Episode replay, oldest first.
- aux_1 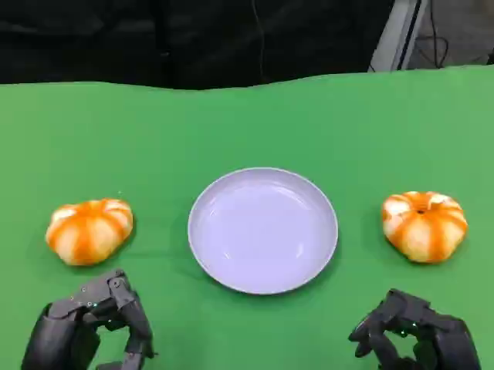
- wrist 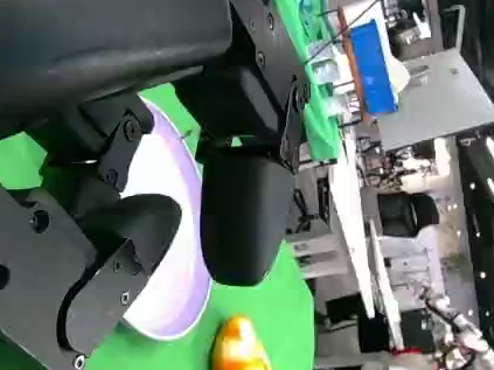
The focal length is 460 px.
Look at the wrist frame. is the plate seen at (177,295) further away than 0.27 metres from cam Yes
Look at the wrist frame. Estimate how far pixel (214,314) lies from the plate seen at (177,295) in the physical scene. 0.09 metres
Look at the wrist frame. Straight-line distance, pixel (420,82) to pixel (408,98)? 0.10 metres
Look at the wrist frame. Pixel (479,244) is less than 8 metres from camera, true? Yes
